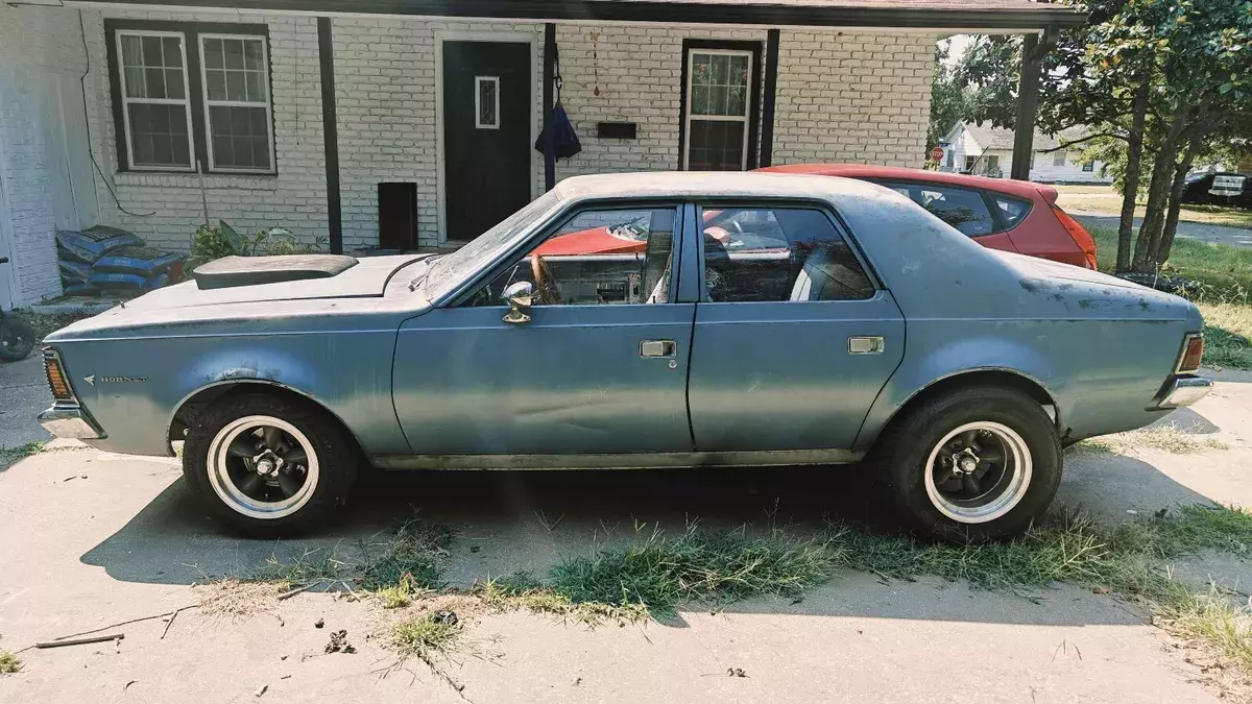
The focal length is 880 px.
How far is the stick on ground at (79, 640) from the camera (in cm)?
321.1
